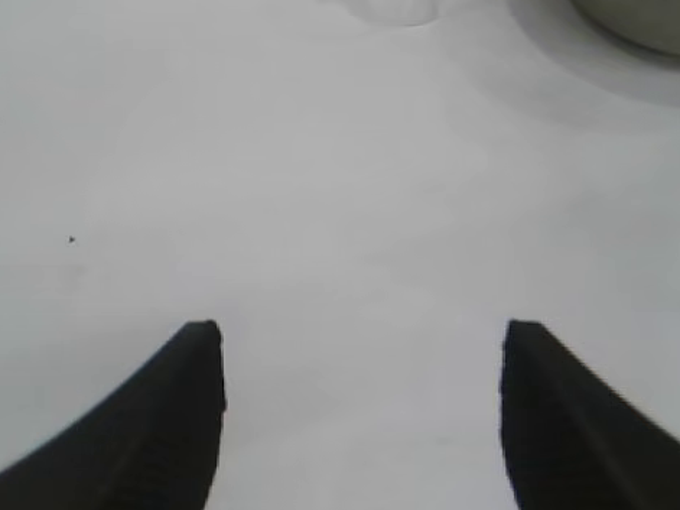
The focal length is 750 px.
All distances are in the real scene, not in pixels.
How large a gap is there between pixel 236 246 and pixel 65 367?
0.324 feet

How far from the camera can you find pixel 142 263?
0.388 meters

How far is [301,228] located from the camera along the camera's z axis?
1.300 feet

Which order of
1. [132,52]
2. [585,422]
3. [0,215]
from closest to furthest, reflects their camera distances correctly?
[585,422], [0,215], [132,52]

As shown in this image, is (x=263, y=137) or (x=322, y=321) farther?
(x=263, y=137)

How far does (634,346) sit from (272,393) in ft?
0.574

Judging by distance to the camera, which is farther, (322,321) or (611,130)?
(611,130)

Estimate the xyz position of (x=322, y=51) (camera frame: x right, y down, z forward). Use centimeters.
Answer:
(-1.1, -12.7, 45.9)

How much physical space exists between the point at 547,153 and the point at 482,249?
0.248 ft

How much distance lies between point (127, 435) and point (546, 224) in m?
0.338

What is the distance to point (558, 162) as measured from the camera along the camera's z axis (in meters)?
0.415

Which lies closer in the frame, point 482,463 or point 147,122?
point 482,463

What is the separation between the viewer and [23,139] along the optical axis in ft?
1.405

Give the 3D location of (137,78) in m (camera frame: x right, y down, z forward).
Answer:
(-0.122, -0.107, 0.450)

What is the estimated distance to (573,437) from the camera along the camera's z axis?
9.0cm

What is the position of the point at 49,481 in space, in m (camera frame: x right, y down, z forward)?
(-0.029, 0.022, 0.078)

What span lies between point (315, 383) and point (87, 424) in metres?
0.268

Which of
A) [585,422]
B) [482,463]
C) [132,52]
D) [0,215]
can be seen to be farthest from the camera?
[132,52]

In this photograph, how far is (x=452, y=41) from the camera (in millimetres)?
462

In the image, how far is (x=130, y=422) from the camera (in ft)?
0.294

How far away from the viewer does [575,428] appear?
0.295 ft

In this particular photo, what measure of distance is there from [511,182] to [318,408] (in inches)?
6.43

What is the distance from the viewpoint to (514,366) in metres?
0.114
